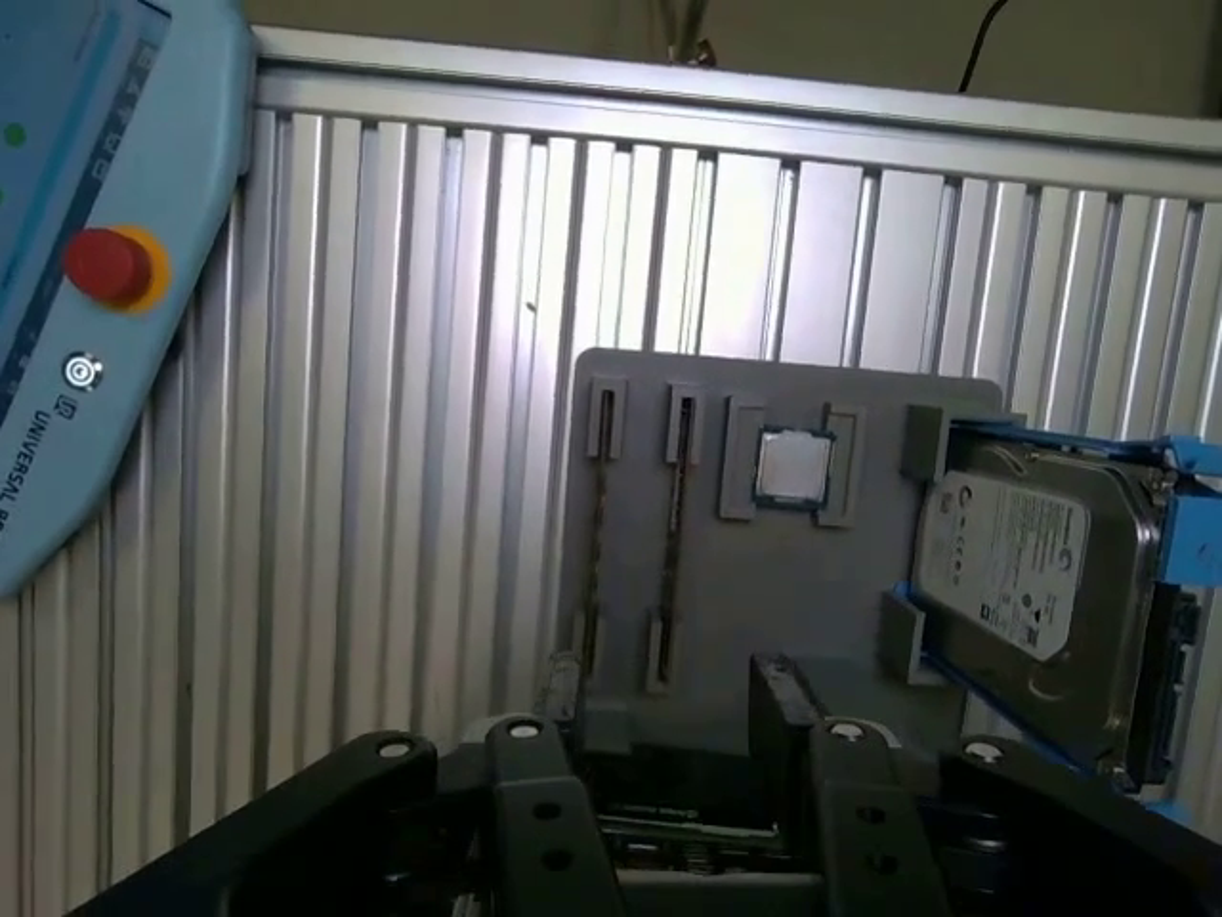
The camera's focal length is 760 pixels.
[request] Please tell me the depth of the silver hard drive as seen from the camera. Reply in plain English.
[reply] Roughly 10.8 in from the viewpoint.
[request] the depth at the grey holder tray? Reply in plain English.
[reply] Maybe 14.6 in.
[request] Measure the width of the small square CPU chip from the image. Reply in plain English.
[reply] Looks like 1.3 in.
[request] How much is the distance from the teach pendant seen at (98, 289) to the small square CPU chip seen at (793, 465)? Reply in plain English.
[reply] Roughly 12.1 in in a straight line.
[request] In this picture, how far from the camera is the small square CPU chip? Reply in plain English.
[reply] That's 13.9 in.
